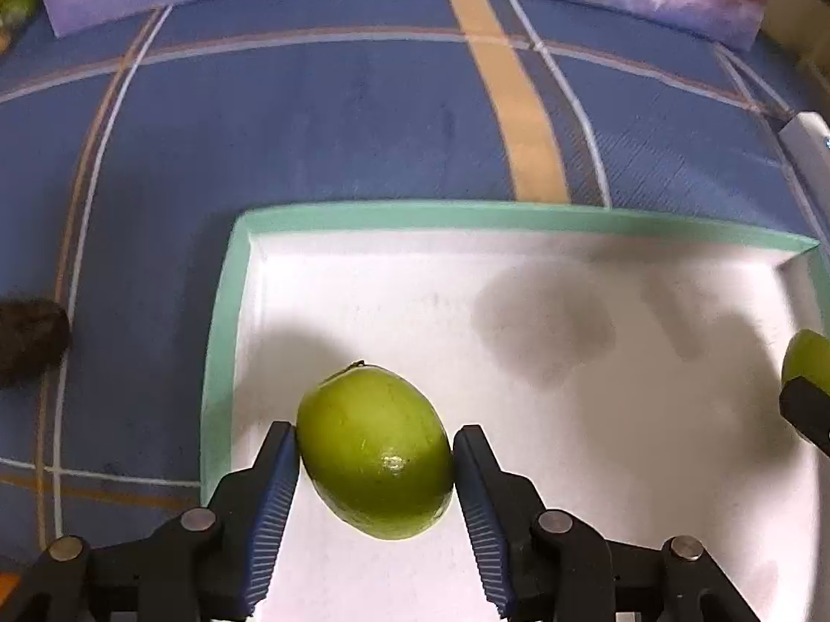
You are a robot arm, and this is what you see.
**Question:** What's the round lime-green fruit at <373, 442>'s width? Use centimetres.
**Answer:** ~3.6 centimetres

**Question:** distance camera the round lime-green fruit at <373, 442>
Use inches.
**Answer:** ~4.1 inches

